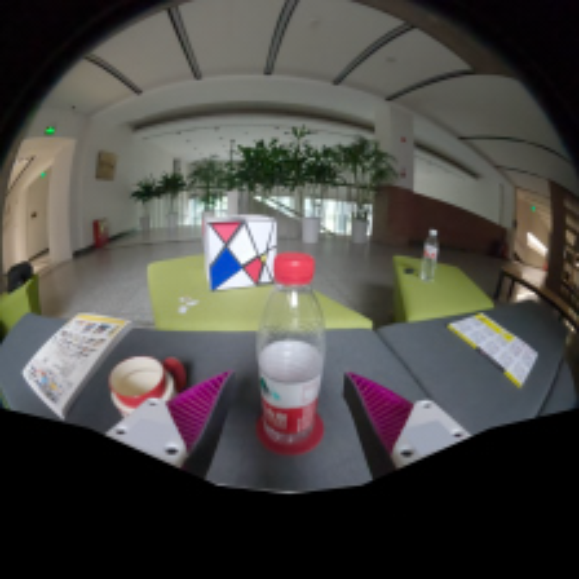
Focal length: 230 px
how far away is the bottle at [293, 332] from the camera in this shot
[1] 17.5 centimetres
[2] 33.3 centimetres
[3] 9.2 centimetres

[1] 17.5 centimetres

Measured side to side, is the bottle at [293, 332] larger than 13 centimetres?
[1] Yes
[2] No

[2] No

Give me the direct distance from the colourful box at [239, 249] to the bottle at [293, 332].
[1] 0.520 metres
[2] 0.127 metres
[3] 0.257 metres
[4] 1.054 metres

[1] 0.520 metres

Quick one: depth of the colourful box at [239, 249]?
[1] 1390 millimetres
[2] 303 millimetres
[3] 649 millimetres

[3] 649 millimetres

